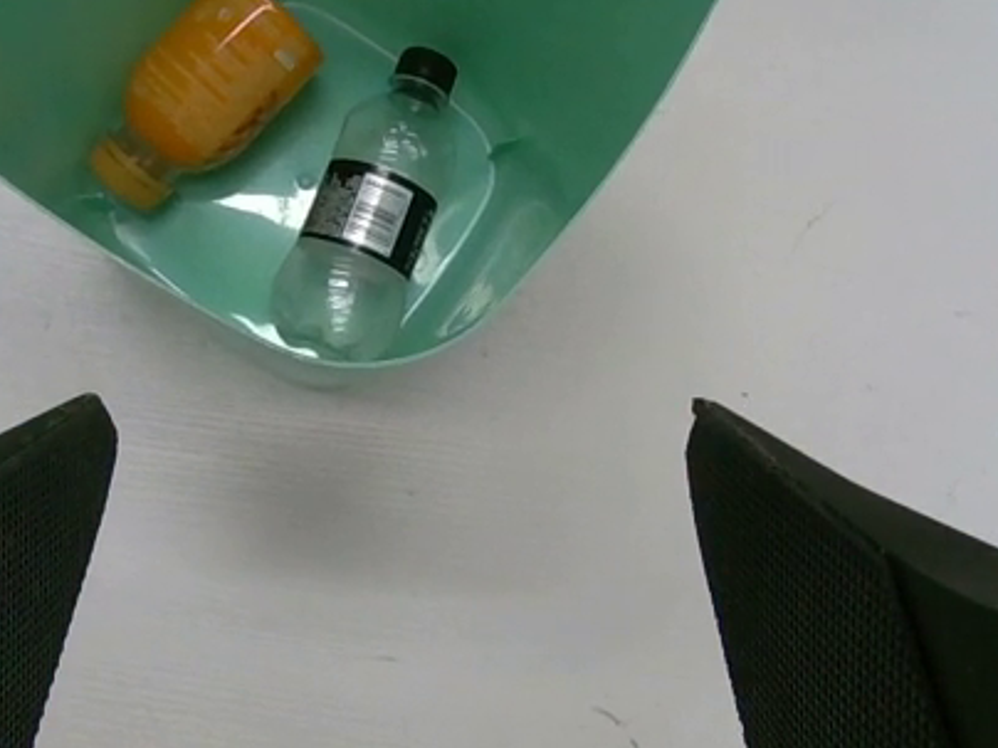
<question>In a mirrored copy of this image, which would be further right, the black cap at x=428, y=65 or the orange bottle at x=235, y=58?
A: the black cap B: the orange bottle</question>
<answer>B: the orange bottle</answer>
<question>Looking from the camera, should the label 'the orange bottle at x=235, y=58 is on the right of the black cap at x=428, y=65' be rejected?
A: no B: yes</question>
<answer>B: yes</answer>
